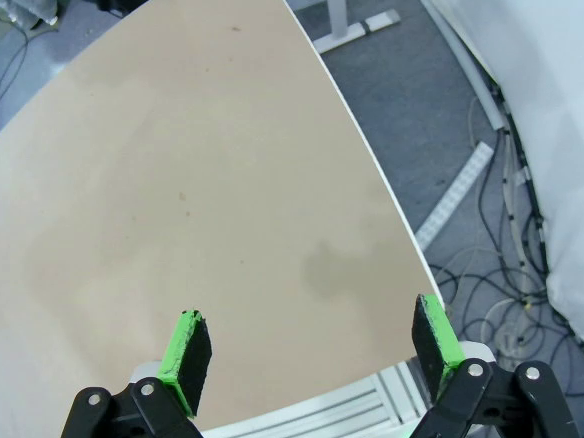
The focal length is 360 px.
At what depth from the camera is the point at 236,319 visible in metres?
0.423

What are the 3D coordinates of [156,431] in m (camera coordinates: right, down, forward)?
(-0.034, 0.053, 0.075)

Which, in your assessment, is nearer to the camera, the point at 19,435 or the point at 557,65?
the point at 19,435

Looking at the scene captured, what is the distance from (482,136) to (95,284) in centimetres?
118.2

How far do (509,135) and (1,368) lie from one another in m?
1.540

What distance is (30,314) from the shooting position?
1.578 ft

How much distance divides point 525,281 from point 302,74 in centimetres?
108.0

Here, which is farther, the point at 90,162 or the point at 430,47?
the point at 430,47

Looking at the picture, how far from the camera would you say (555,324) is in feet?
3.353

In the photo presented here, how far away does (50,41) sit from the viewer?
1550mm

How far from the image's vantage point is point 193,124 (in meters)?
0.433

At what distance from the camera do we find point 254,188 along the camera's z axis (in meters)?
0.420

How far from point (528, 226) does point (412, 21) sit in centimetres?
83.7

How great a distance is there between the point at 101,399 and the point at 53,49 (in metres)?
2.175

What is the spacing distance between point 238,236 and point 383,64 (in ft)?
3.268

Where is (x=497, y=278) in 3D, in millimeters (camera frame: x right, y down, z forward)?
(686, 198, 1064)

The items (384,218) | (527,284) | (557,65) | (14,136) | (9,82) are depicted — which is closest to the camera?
(384,218)

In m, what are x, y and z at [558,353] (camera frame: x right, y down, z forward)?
(0.986, 0.497, 1.015)

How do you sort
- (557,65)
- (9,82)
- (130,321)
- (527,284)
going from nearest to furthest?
(130,321)
(557,65)
(527,284)
(9,82)

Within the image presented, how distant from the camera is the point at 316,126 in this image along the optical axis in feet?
1.342

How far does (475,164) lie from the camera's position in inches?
42.69

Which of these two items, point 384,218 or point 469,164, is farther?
point 469,164

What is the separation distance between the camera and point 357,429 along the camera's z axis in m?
0.525
